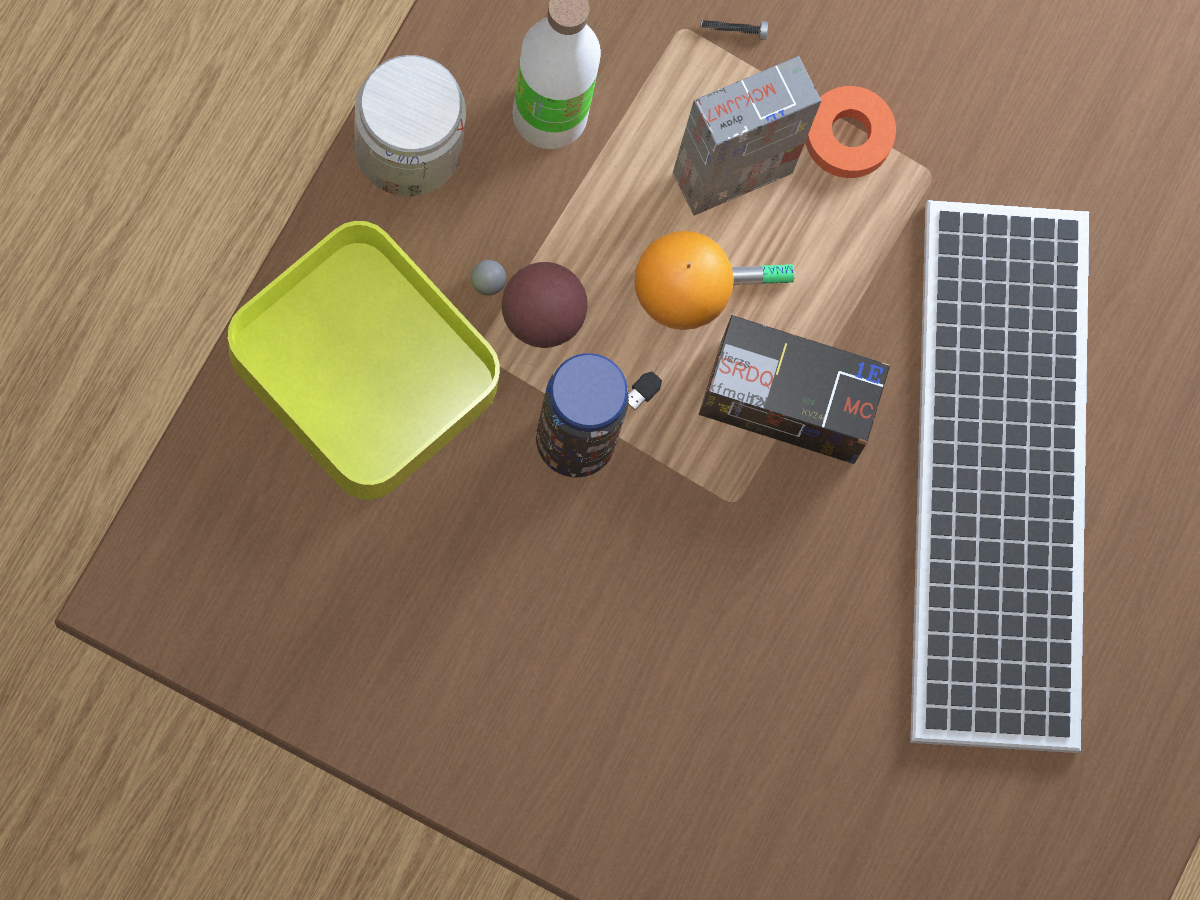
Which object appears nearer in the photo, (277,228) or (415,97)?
(415,97)

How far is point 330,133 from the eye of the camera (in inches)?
142.74

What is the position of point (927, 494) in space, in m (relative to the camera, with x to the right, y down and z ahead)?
(0.254, 0.035, 2.726)

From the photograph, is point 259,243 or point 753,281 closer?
point 753,281

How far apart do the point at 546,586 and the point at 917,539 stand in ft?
0.95

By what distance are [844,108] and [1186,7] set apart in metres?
0.30

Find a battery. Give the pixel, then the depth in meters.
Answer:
(763, 274), 2.759 meters

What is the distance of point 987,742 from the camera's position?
2682mm

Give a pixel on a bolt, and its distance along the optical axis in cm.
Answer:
(738, 27), 281.3 cm

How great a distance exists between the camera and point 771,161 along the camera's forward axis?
2.73m

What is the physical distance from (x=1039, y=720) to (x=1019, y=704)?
1.9 cm

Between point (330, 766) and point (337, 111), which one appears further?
point (337, 111)

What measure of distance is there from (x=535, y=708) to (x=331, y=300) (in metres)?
0.36

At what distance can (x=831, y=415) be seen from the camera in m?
2.68

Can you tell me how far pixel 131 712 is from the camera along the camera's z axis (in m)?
3.46

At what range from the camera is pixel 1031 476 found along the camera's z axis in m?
2.73

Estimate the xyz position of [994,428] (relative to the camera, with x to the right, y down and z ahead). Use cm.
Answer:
(30.8, -1.7, 274.0)

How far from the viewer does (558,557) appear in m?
2.71

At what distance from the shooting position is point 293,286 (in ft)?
8.98
